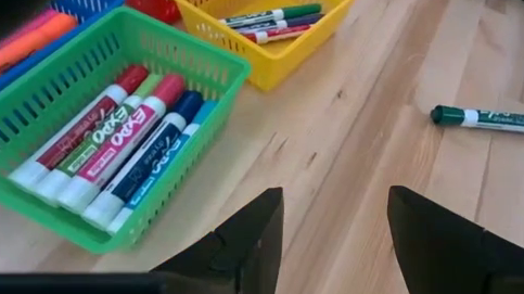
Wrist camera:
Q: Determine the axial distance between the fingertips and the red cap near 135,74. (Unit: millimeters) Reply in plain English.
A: For the fingertips to be even with the red cap near 135,74, the arm must advance 178mm.
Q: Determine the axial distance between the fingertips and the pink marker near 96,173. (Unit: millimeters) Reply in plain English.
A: For the fingertips to be even with the pink marker near 96,173, the arm must advance 105mm.
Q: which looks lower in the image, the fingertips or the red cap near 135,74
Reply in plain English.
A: The fingertips are lower in the image.
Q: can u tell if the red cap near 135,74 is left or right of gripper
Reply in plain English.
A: Relative to my fingers, the red cap near 135,74 is on my left.
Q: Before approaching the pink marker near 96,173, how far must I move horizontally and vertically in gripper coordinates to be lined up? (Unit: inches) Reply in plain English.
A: To center the pink marker near 96,173 on the tool axis, the gripper moves 5.7in left and 1.5in down.
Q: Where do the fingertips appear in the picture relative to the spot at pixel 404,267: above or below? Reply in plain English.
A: In the picture, the fingertips are above the spot at pixel 404,267.
